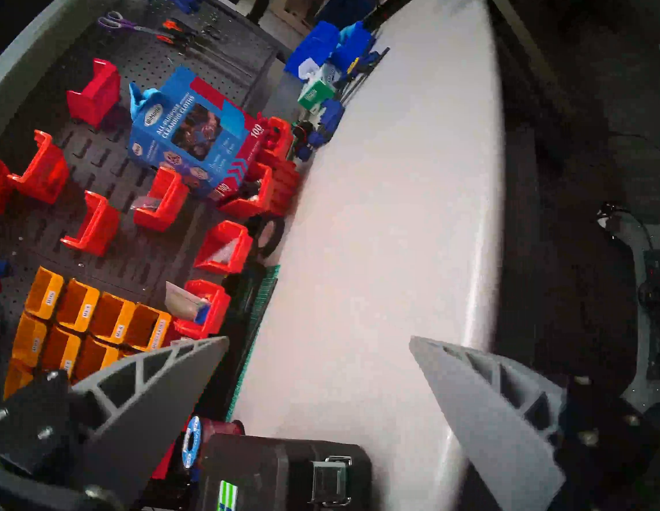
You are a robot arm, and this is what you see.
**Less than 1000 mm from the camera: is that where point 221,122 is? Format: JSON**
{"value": true}

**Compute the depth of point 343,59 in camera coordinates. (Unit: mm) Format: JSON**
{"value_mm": 810}

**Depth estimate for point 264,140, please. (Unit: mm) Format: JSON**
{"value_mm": 647}

